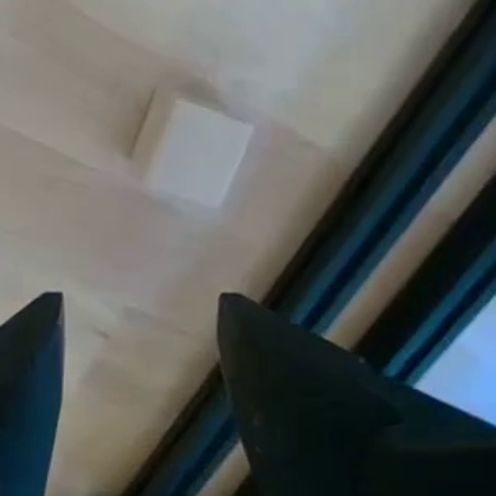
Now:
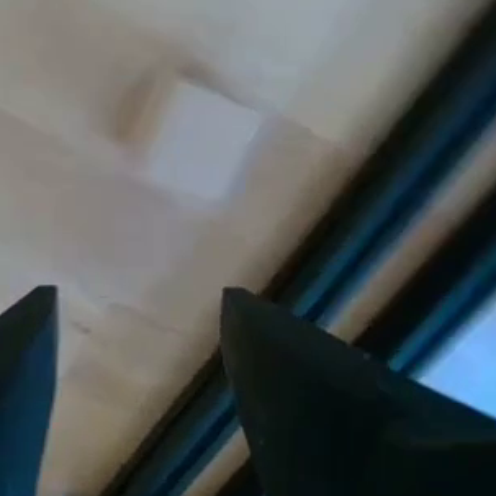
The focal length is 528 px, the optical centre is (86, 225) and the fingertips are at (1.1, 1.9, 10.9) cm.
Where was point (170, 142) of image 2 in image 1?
[171, 157]
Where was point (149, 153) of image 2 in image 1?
[153, 167]
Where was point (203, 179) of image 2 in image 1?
[204, 189]
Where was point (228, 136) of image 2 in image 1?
[225, 149]
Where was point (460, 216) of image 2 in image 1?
[456, 213]
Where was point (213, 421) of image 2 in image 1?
[221, 424]
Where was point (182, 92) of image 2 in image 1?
[181, 109]
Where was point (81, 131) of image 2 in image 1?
[88, 148]
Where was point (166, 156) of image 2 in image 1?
[168, 169]
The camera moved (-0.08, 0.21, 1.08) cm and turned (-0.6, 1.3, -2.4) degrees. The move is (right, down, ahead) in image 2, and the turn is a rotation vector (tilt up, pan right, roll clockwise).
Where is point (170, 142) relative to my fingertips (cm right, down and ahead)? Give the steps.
Match in image 1: (171, 157)
Lens distortion: small, but there's too little parallax to triangulate reliably
Depth by eye ≈ 15.9 cm
Right of the camera = (x - centre x) · depth / focal length = (170 - 86) · 15.9 / 528 = 2.5 cm
Down from the camera = (y - centre y) · depth / focal length = (142 - 225) · 15.9 / 528 = -2.5 cm
Offset = (right, down, depth) - fingertips = (2.5, -2.5, 15.9) - (1.1, 1.9, 10.9) = (1.4, -4.4, 5.0) cm
If I closed now, would that point be between the fingertips? no
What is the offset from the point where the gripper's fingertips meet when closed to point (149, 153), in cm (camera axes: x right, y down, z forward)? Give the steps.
Match in image 1: (153, 167)
Lens distortion: small
Without the rotation = (153, 167) rotated by (0.6, -1.3, 2.4) degrees = (143, 164)
Parallax in y = 164 - 153 = 11 px
Pixels from centre = 164 - 225 = -61 px
Depth = (focal length · move down - pixels from centre · move ahead) / parallax = (528 · 0.21 - (-61) · 1.08) / 11 = (110.88 - (-65.88)) / 11 = 176.76 / 11 = 16.1 cm
Right of the camera = (x - centre x) · depth / focal length = (149 - 86) · 16.1 / 528 = 1.9 cm
Down from the camera = (y - centre y) · depth / focal length = (153 - 225) · 16.1 / 528 = -2.2 cm
Offset = (right, down, depth) - fingertips = (1.9, -2.2, 16.1) - (1.1, 1.9, 10.9) = (0.8, -4.1, 5.2) cm
If I closed now, would that point be between the fingertips? no
